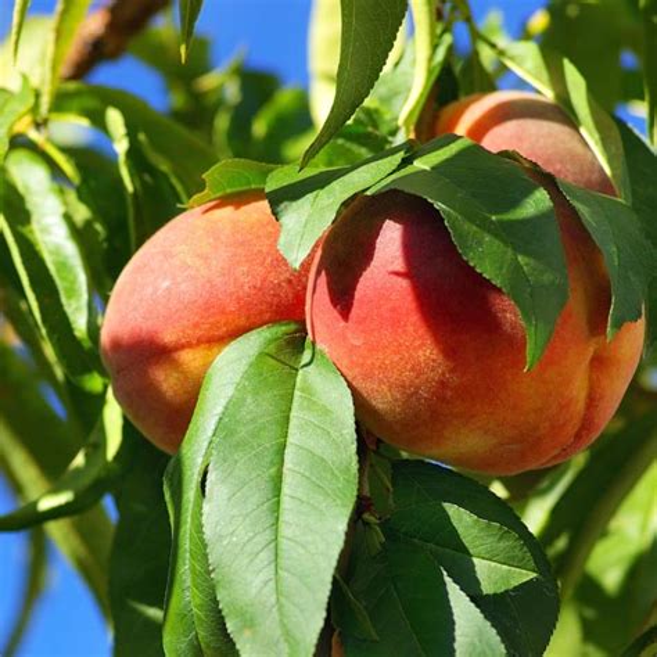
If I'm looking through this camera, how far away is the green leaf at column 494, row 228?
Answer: Roughly 48.8 cm
